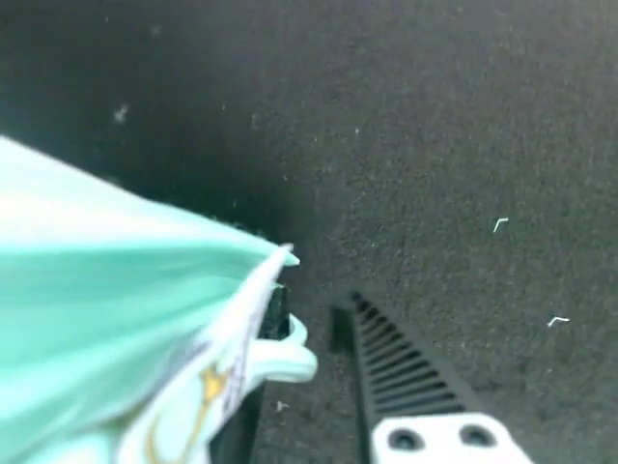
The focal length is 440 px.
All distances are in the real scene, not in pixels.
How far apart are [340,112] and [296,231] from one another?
0.203 ft

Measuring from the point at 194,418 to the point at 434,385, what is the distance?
48 millimetres

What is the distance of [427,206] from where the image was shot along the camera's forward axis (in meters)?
0.200

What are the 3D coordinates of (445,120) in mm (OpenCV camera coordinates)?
(67, -50, 209)

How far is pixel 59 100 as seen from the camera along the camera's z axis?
0.215m

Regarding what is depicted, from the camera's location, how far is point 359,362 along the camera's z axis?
9.9 centimetres

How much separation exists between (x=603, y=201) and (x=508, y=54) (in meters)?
0.083

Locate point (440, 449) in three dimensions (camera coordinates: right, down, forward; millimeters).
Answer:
(23, 37, 73)

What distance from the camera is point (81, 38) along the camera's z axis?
222 mm

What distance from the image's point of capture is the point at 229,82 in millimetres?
215

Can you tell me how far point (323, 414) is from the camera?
0.593 feet

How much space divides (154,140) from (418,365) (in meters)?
0.165

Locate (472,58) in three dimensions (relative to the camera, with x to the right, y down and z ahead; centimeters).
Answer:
(8.3, -8.2, 21.7)

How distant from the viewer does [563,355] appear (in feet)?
0.611

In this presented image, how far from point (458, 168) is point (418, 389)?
13.8 cm

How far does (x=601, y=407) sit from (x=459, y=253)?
0.280ft

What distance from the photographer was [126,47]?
22.1cm

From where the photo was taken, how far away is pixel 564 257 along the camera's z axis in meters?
0.195
